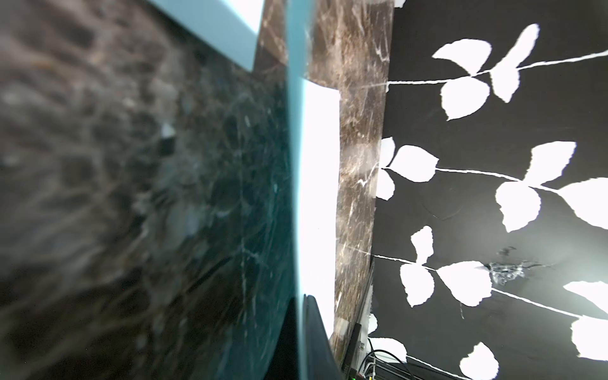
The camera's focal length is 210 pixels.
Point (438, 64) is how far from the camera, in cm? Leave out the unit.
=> 44.0
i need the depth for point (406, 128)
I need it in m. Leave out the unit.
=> 0.484
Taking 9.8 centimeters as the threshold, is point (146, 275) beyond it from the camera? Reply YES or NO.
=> NO
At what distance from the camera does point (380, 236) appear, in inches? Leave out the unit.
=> 21.5
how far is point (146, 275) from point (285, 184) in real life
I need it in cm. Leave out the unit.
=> 6.3
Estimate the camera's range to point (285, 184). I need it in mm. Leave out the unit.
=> 101
